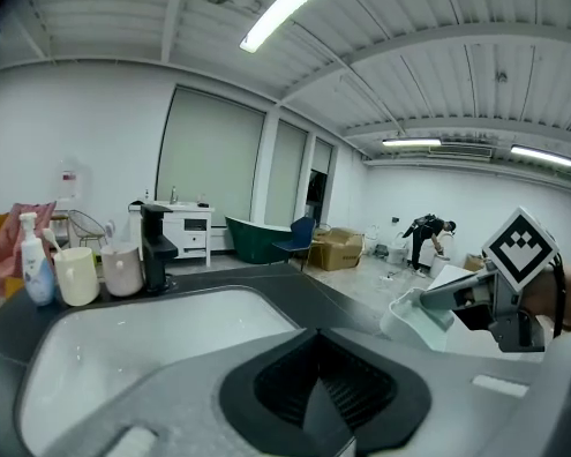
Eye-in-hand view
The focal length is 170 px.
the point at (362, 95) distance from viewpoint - 2.25 m
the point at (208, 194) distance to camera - 2.72 m
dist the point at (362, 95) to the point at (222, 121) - 2.27 m
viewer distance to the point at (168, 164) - 2.31 m
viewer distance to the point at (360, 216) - 4.94 m
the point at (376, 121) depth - 2.92 m
